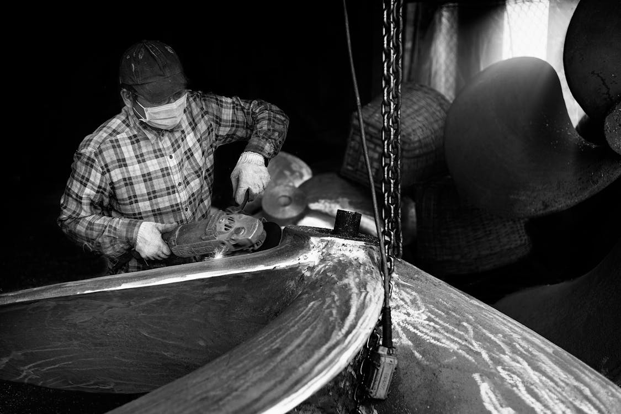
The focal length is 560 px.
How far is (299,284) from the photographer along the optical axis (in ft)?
5.21

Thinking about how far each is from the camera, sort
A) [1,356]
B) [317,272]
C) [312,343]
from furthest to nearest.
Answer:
[1,356] → [317,272] → [312,343]

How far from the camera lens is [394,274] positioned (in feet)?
5.74

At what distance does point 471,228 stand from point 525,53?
2067 mm

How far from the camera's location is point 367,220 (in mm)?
4031

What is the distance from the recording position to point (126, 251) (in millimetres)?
2037

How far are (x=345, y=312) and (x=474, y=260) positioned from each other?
9.05 feet

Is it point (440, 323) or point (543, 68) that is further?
point (543, 68)

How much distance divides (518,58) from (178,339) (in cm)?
247

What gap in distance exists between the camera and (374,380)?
1.53m

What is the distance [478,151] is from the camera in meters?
3.36

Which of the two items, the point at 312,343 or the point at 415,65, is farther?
the point at 415,65

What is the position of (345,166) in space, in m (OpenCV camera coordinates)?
(0.25, -0.30, 4.11)

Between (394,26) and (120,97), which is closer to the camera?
(394,26)

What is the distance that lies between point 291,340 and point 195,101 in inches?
44.6

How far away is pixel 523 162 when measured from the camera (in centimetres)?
312

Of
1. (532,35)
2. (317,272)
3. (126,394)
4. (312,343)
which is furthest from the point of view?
(532,35)

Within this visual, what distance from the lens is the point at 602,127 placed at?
247cm

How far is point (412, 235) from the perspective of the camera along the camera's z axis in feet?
14.2

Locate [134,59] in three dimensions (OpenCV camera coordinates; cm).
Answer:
(-59, -49, 188)

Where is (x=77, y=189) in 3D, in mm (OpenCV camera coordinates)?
(-807, -60, 1946)

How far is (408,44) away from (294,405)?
5.20m

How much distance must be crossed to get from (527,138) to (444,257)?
1.15m
